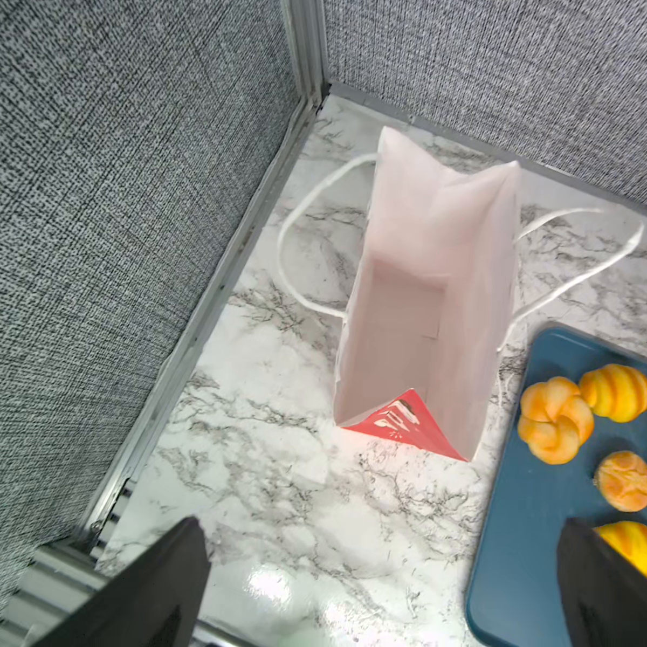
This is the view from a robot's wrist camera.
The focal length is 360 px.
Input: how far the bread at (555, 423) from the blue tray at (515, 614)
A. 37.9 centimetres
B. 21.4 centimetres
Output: B.
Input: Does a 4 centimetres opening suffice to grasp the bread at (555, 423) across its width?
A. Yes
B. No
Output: B.
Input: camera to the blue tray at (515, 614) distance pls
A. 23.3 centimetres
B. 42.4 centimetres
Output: B.
